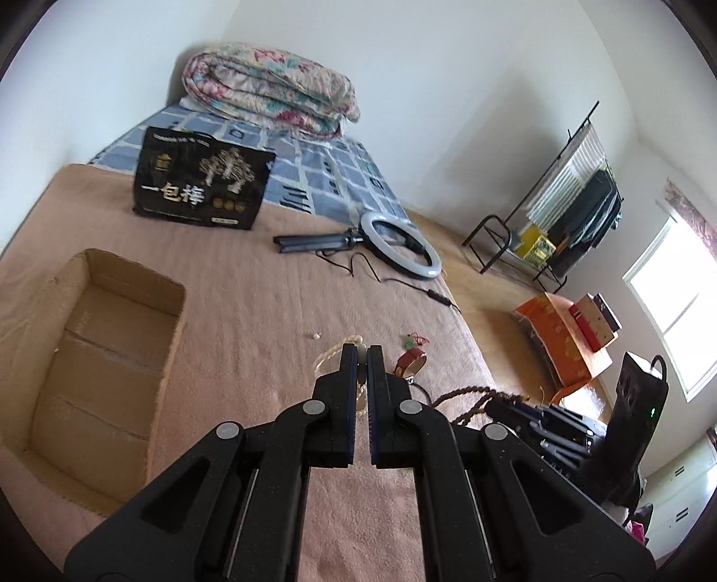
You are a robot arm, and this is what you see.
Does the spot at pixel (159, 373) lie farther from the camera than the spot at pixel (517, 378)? nope
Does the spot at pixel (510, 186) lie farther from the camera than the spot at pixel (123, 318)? yep
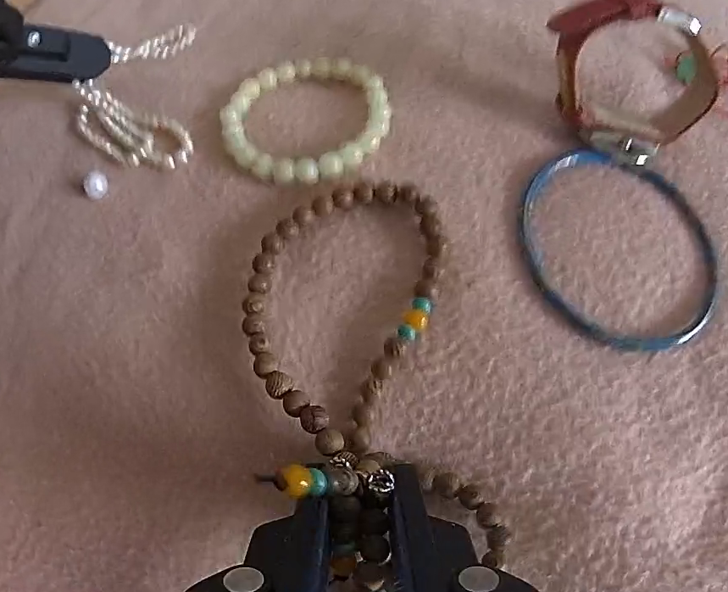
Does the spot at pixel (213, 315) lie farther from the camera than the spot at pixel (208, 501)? yep
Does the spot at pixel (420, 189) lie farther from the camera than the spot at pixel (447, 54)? nope
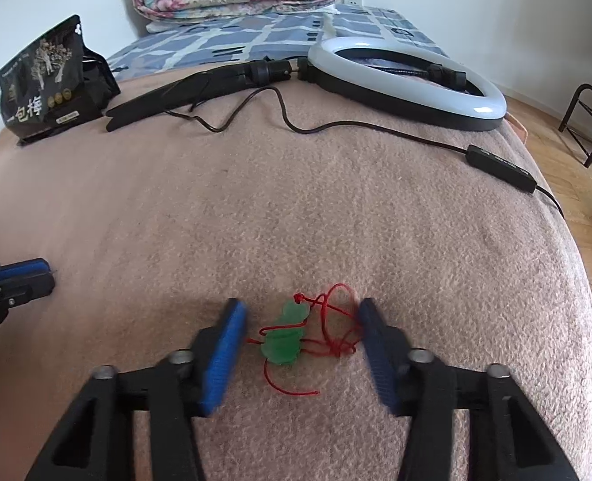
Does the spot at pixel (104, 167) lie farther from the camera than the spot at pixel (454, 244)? yep
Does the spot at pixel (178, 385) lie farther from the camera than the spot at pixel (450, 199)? nope
